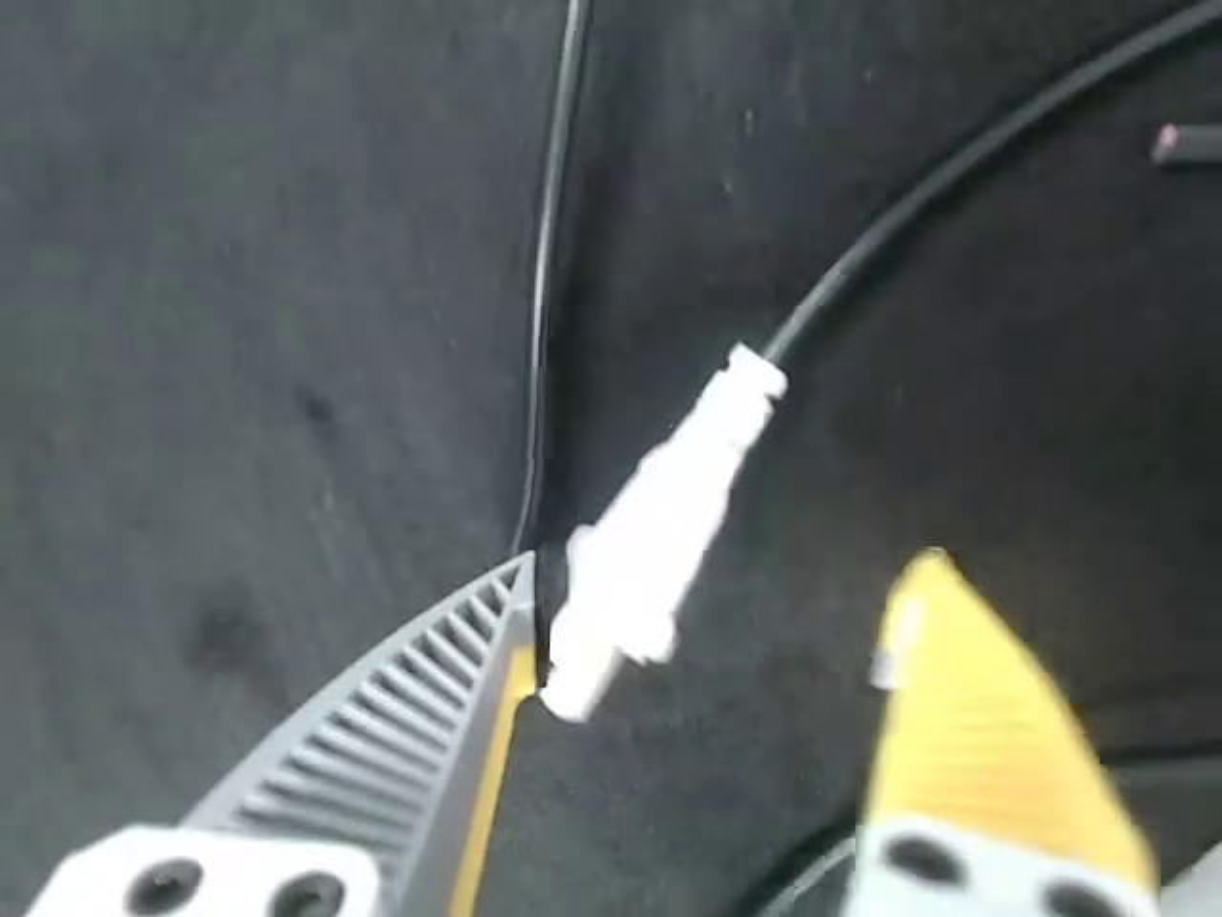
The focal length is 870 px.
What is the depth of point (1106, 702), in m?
0.131
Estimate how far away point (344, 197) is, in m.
0.116
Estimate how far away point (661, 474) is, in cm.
11.4
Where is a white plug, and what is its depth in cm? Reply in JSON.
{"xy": [634, 562], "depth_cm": 11.2}
